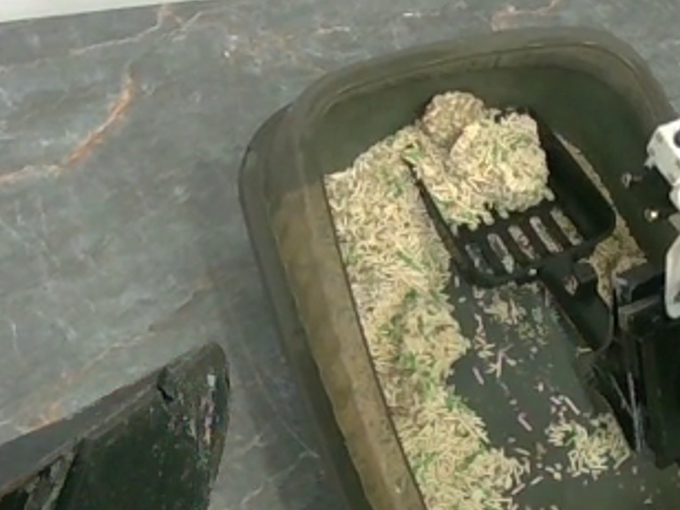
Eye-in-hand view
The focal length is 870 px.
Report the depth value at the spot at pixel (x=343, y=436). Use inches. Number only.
15.9
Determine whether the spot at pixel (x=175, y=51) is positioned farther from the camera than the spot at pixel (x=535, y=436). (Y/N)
Y.
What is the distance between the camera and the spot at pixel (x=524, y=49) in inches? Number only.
20.0
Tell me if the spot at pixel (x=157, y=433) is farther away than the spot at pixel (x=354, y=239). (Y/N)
N.
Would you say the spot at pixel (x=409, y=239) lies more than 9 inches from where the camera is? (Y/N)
Y.
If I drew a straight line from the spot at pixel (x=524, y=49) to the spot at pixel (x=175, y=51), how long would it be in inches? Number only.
9.0
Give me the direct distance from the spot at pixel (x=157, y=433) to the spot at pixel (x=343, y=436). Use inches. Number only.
11.3
